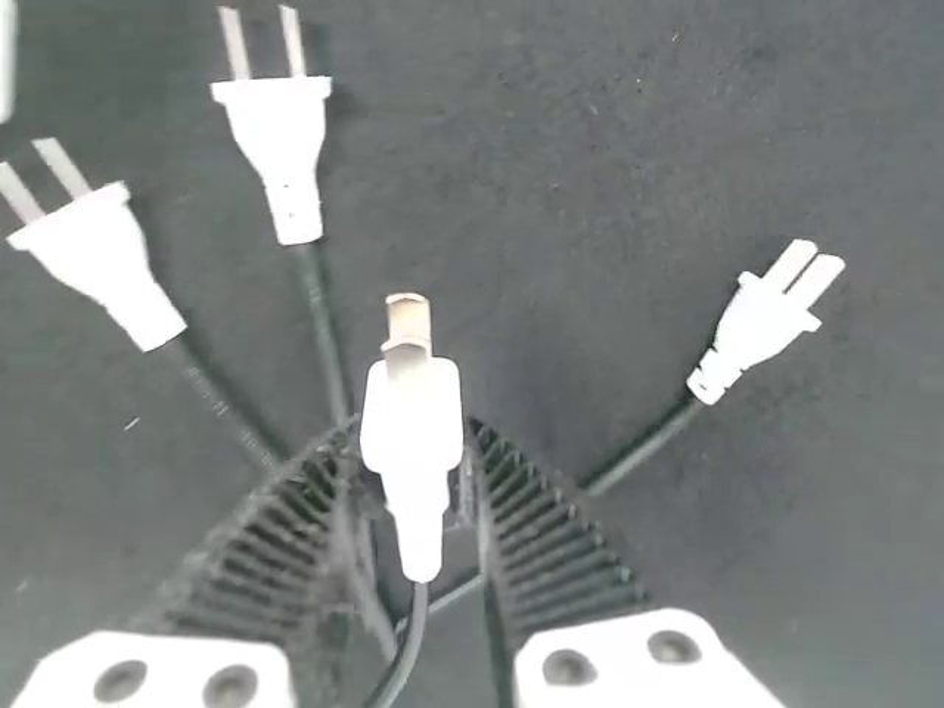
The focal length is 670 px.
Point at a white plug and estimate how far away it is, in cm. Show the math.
Position in the image: (401, 390)
Endpoints: (360, 438), (462, 438)
Apparent size = 462 - 360 = 102 px
True size ≈ 1.8 cm
Depth = focal length · true size / apparent size = 670 · 1.8 / 102 = 11.8 cm
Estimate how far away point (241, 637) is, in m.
0.079
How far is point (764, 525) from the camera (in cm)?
22.8
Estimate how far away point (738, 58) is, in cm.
17.9
